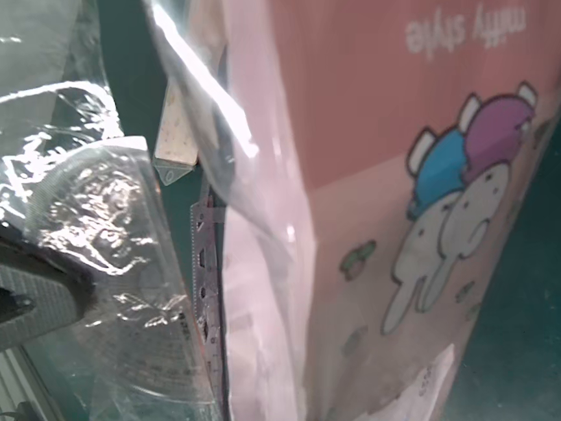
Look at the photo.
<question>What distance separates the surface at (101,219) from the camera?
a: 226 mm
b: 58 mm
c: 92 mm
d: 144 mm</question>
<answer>d</answer>
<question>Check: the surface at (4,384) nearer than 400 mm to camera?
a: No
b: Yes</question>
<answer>a</answer>
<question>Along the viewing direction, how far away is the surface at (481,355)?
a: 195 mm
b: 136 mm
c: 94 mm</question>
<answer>a</answer>
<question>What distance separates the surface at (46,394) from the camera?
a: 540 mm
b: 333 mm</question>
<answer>a</answer>
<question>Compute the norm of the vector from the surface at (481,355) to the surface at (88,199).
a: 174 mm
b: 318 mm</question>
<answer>a</answer>
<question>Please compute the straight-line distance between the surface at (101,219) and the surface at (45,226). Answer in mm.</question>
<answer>18 mm</answer>
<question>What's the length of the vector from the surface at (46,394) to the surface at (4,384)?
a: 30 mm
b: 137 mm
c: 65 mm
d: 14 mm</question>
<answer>b</answer>
